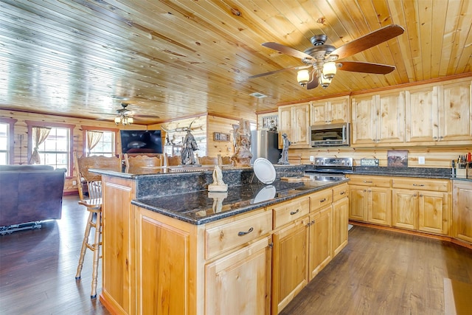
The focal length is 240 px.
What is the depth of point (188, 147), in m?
2.32
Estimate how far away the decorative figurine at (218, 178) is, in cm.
181.5
